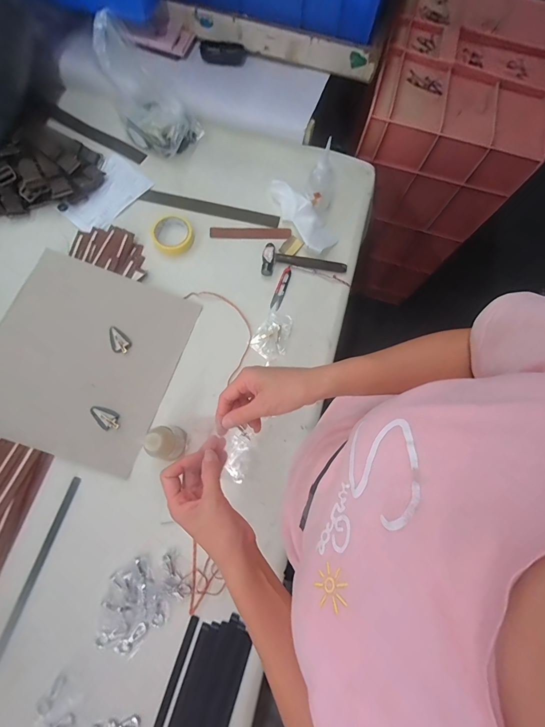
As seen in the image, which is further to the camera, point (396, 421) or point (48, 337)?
point (48, 337)

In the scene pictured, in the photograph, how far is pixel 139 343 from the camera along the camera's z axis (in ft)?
2.298

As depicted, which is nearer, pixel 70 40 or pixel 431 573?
pixel 431 573

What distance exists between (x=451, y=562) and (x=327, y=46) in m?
1.084

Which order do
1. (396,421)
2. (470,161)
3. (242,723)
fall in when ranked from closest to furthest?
(396,421)
(242,723)
(470,161)

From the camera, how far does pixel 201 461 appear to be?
0.376 m

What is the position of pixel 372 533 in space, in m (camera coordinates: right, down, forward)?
(0.073, 0.123, 0.231)

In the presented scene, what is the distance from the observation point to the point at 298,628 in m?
0.255

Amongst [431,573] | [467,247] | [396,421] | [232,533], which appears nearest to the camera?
[431,573]

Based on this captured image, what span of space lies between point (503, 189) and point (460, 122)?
0.223m

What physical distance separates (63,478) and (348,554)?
61.0 centimetres

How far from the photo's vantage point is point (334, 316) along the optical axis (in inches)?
28.55

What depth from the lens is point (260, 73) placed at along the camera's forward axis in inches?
33.67

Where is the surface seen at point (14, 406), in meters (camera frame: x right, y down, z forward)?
(-0.499, 0.084, 0.617)

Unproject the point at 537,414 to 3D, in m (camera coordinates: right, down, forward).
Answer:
(0.156, 0.030, 0.188)

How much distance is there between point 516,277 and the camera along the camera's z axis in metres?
1.883

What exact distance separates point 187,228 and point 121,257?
0.166 meters

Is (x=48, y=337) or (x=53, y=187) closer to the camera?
(x=48, y=337)

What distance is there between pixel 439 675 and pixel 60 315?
0.793m

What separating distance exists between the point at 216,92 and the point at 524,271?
1891 millimetres

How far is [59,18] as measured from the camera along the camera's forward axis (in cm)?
79.0

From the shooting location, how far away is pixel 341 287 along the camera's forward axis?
0.744m

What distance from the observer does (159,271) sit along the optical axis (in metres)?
0.735
